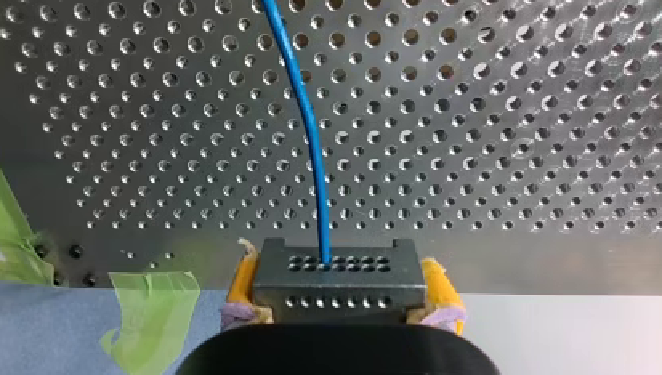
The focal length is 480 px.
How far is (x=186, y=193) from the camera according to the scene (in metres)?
0.34

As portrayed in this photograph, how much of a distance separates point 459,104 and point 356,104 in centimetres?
6.0

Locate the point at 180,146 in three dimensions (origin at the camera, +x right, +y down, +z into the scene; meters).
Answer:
(-0.098, -0.027, 0.316)

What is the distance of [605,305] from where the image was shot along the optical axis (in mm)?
369

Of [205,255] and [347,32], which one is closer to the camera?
[347,32]

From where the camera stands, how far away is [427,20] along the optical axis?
10.24 inches

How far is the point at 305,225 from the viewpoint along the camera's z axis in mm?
349

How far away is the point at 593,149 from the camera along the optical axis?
0.30 metres

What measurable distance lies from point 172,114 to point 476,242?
0.22 metres

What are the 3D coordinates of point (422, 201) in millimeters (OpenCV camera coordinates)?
(63, 9, 330)

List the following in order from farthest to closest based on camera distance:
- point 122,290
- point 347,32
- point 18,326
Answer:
point 18,326 → point 122,290 → point 347,32

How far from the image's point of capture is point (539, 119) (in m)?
0.29

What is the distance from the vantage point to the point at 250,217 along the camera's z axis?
34.6cm

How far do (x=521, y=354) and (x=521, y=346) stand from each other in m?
0.01

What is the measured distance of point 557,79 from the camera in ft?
0.90

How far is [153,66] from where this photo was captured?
28.9 cm

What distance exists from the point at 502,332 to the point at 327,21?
0.29m

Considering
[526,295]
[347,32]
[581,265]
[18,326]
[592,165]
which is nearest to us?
[347,32]

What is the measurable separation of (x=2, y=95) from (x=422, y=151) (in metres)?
0.27

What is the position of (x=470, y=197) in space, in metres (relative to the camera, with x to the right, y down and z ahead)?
(0.093, 0.007, 0.322)

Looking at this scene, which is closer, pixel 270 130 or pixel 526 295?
pixel 270 130

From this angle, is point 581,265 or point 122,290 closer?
point 581,265
